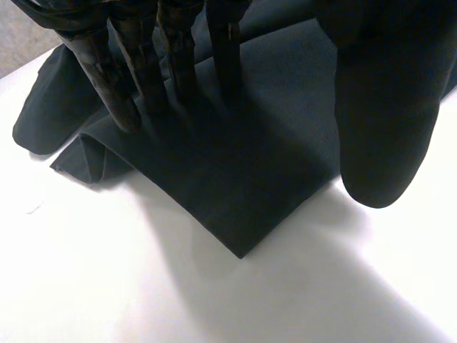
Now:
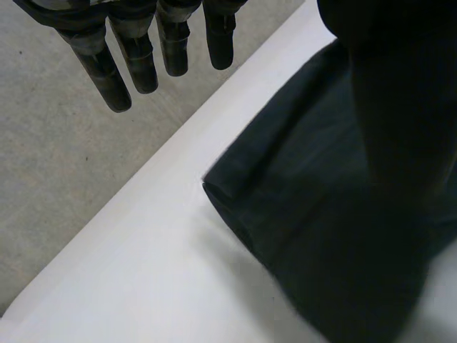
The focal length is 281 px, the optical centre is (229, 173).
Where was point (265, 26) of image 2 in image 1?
out of view
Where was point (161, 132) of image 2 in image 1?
out of view
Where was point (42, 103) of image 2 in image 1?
out of view
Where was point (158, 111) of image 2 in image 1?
out of view
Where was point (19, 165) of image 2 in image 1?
out of view
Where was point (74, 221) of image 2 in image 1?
[15, 55]
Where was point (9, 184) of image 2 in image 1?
out of view
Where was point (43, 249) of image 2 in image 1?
out of view
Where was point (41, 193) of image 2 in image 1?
out of view
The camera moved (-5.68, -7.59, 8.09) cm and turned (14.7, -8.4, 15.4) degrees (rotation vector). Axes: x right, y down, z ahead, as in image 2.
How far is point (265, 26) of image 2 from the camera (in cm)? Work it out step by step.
Match in image 1: out of view, so can't triangulate
Estimated depth ~ 75.4 cm
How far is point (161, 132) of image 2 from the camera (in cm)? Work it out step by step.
Match in image 1: out of view, so can't triangulate
Estimated depth ~ 67.6 cm
